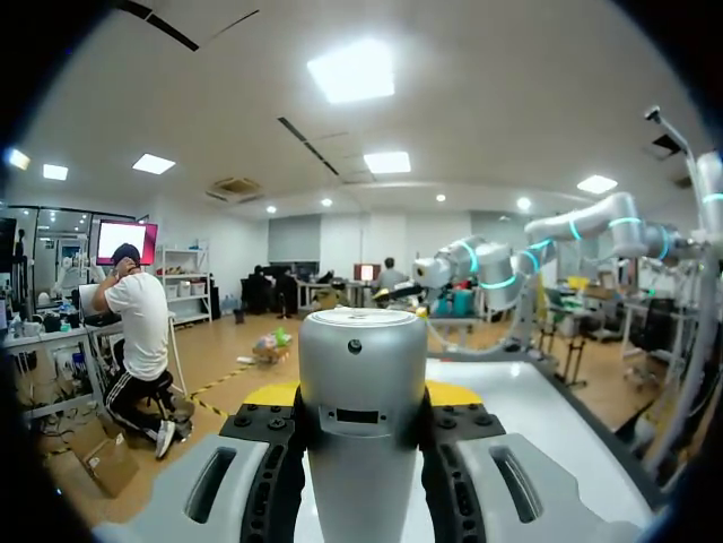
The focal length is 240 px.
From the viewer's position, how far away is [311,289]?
5.404 m

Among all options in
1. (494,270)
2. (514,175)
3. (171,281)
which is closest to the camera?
(494,270)

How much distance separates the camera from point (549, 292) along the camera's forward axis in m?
2.035

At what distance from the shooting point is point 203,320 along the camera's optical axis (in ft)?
13.442

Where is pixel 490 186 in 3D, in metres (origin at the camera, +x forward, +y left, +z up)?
(3.518, -2.134, 1.620)

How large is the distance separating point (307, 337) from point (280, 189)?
4.637m

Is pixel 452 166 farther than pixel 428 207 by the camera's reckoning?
No

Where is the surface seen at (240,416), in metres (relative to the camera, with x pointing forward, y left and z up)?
(0.065, 0.044, -0.048)

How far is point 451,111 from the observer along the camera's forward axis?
183.7cm

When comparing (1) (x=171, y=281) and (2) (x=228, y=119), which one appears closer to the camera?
(2) (x=228, y=119)

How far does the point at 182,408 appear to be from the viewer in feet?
3.793

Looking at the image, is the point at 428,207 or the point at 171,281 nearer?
the point at 171,281

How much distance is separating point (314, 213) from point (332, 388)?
5.720 metres

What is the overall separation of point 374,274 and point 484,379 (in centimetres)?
444.0

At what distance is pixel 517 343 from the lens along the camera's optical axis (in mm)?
2031

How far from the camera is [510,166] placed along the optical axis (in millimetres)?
2771

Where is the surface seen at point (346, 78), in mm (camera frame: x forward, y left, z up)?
(1387, 166, 1585)

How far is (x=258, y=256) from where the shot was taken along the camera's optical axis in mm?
5702

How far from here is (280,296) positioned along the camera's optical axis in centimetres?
512.1

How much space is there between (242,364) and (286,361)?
53.6cm

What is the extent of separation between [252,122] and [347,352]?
2.779 m

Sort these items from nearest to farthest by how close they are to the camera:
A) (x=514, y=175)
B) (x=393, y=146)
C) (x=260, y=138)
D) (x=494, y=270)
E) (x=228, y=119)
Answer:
(x=494, y=270)
(x=228, y=119)
(x=260, y=138)
(x=393, y=146)
(x=514, y=175)

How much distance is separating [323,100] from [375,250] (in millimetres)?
3595
